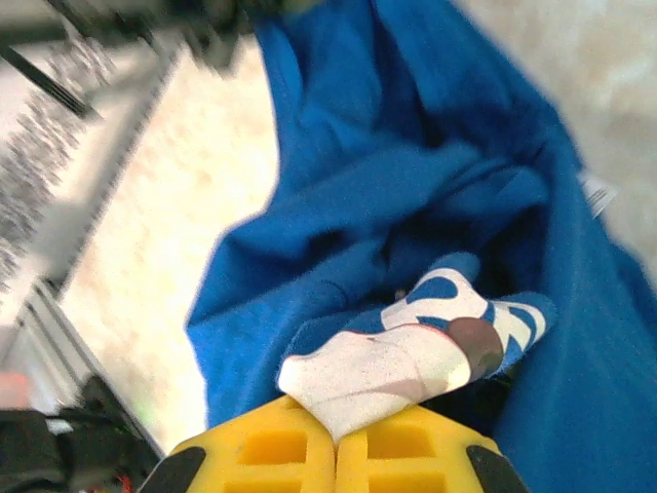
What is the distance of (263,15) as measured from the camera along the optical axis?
195mm

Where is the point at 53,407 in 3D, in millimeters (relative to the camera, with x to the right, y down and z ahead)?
(-363, 207, 528)

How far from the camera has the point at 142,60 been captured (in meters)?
0.580

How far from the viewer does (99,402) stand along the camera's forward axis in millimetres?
465

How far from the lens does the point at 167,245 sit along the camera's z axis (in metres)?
0.478

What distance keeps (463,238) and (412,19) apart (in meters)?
0.137

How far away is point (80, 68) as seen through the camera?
53.3 cm

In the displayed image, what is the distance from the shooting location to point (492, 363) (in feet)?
0.266

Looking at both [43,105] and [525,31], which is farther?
[43,105]

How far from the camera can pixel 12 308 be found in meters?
0.605

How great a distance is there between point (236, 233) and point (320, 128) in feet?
0.286

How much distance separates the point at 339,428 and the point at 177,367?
40.7 centimetres

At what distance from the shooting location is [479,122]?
0.224 metres

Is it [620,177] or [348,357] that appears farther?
[620,177]

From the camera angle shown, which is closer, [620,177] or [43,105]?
[620,177]

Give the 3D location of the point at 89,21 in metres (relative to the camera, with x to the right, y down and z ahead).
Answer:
(-0.100, -0.096, 0.167)

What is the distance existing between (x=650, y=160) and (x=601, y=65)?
3.10 inches

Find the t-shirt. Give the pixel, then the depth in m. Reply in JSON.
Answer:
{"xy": [380, 376], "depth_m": 0.073}
